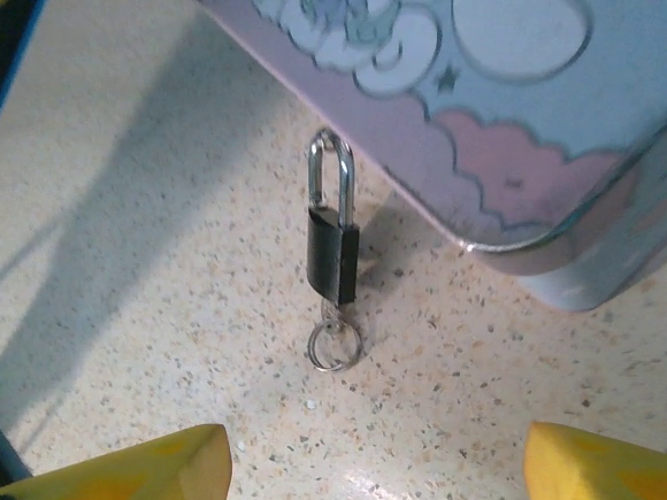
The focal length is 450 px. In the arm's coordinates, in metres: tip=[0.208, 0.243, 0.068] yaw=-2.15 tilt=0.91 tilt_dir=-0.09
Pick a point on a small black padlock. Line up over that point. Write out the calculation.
Small black padlock: at (331, 256)
Going straight down, the gripper lands at: (475, 439)
Offset right in the picture ≈ -0.037 m
Offset up in the picture ≈ 0.061 m
Picture right, in the arm's axes = (cos(yaw), sin(yaw)) = (cos(-2.15), sin(-2.15)) = (-0.547, -0.837)
Picture up, in the arm's axes = (-sin(yaw), cos(yaw)) = (0.837, -0.547)
Move = offset right × picture right + offset up × picture up = -0.037 × (-0.547, -0.837) + 0.061 × (0.837, -0.547) = (0.071, -0.002) m
Target = tip + move = (0.208, 0.243) + (0.071, -0.002) = (0.279, 0.241) m
Length of the move = √(0.071² + (-0.002)²) = 0.071 m
Lined up to begin with (within 0.02 m)? 0.071 ≥ 0.02, so no
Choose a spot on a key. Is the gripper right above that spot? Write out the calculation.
Key: at (335, 316)
Going straight down, the gripper lands at: (475, 439)
Offset right in the picture ≈ -0.055 m
Offset up in the picture ≈ 0.047 m
Picture right, in the arm's axes = (cos(yaw), sin(yaw)) = (cos(-2.15), sin(-2.15)) = (-0.547, -0.837)
Picture up, in the arm's axes = (-sin(yaw), cos(yaw)) = (0.837, -0.547)
Move = offset right × picture right + offset up × picture up = -0.055 × (-0.547, -0.837) + 0.047 × (0.837, -0.547) = (0.069, 0.020) m
Target = tip + move = (0.208, 0.243) + (0.069, 0.020) = (0.277, 0.263) m
Length of the move = √(0.069² + 0.020²) = 0.072 m
Lined up (within 0.02 m)? 0.072 ≥ 0.02, so no
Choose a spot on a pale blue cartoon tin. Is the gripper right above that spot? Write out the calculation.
Pale blue cartoon tin: at (518, 104)
Going straight down, the gripper lands at: (475, 439)
Offset right in the picture ≈ 0.039 m
Offset up in the picture ≈ 0.059 m
Picture right, in the arm's axes = (cos(yaw), sin(yaw)) = (cos(-2.15), sin(-2.15)) = (-0.547, -0.837)
Picture up, in the arm's axes = (-sin(yaw), cos(yaw)) = (0.837, -0.547)
Move = offset right × picture right + offset up × picture up = 0.039 × (-0.547, -0.837) + 0.059 × (0.837, -0.547) = (0.028, -0.065) m
Target = tip + move = (0.208, 0.243) + (0.028, -0.065) = (0.236, 0.178) m
Length of the move = √(0.028² + (-0.065)²) = 0.071 m
Lined up (within 0.02 m)? 0.071 ≥ 0.02, so no
